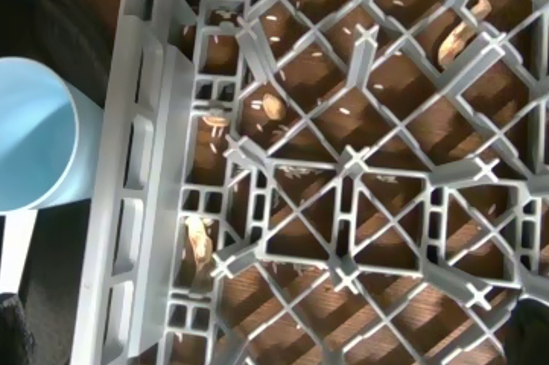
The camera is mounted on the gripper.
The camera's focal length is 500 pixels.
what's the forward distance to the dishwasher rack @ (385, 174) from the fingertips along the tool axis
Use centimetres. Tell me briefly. Roughly 18.2cm.
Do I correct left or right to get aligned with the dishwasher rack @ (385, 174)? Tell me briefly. Right!
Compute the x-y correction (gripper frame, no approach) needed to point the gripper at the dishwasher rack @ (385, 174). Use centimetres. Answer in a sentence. It's 7.1cm right and 6.5cm down in the gripper's frame.
